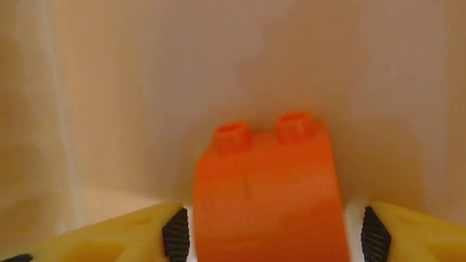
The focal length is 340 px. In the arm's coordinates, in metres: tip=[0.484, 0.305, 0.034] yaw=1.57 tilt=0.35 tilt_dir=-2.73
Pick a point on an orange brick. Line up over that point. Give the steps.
Orange brick: pixel (271, 214)
Spot straight below the gripper: (275, 217)
Error right in the picture ≈ 0.003 m
Error up in the picture ≈ 0.013 m
Picture right, in the arm's axes = (cos(yaw), sin(yaw)) = (cos(1.57), sin(1.57)) = (0.001, 1.000)
Picture up, in the arm's axes = (-sin(yaw), cos(yaw)) = (-1.000, 0.001)
Move = error right · picture right + error up · picture up = 0.003 · (0.001, 1.000) + 0.013 · (-1.000, 0.001) = (-0.013, 0.003) m
New position = tip + move = (0.484, 0.305) + (-0.013, 0.003) = (0.471, 0.308) m
Length of the move = √((-0.013)² + 0.003²) = 0.013 m
Lined up before the move (within 0.02 m)? 0.013 < 0.02, so yes
